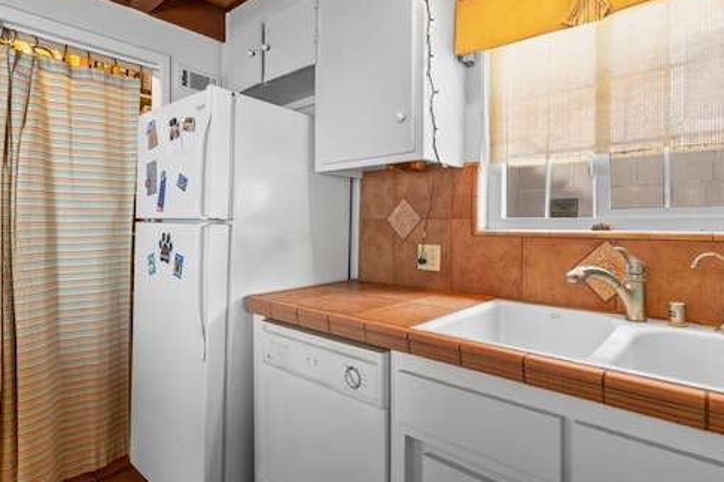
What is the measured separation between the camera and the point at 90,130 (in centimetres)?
204

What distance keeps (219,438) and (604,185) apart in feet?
5.55

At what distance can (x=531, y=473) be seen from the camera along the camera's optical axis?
897 millimetres

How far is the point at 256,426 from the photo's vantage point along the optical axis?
1614 mm

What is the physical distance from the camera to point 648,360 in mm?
1135

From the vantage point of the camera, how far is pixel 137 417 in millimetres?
1965

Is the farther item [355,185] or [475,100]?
[355,185]

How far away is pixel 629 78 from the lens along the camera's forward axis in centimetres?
133

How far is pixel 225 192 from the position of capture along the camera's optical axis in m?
1.58

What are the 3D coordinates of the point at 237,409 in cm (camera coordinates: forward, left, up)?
(164, 47, -64)

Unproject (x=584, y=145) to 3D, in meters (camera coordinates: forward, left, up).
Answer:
(1.43, -0.80, 0.35)

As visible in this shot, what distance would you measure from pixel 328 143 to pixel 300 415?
107cm

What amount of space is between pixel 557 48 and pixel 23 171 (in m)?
2.22

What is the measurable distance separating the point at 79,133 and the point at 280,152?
101 centimetres

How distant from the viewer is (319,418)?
1364 millimetres

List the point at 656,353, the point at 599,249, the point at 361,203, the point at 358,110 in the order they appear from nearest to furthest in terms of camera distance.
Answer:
the point at 656,353 < the point at 599,249 < the point at 358,110 < the point at 361,203

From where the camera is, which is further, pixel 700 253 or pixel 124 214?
pixel 124 214

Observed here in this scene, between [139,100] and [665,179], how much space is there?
7.77 ft

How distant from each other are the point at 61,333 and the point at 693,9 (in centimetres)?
276

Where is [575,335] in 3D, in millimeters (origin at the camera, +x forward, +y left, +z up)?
(1339, -716, -314)

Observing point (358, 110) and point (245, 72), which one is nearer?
point (358, 110)

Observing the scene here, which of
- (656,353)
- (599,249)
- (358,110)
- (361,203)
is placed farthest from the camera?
(361,203)

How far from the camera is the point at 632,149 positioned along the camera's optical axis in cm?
133
